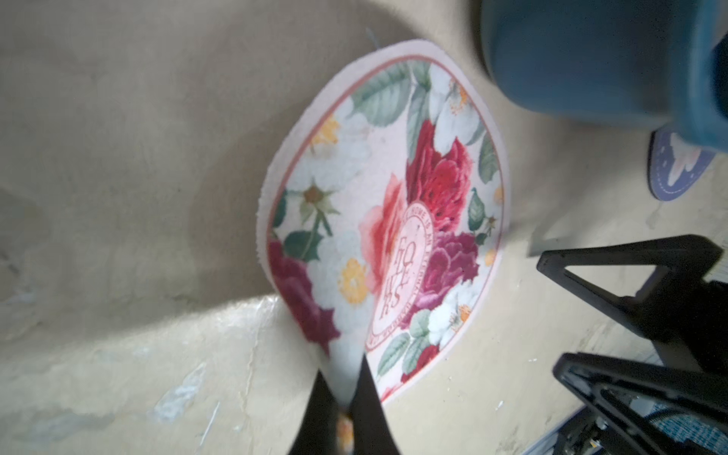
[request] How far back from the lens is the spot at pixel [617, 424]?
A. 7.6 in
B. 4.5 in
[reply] B
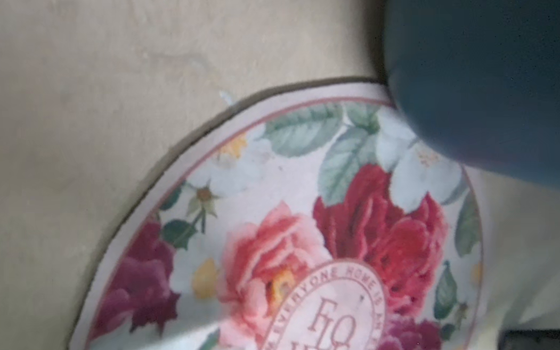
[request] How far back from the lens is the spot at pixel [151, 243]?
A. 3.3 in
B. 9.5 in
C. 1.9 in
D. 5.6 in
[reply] A
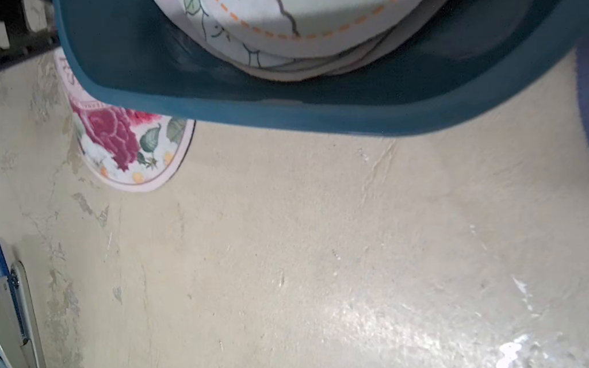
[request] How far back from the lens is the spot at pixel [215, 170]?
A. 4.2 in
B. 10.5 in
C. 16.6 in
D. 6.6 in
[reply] B
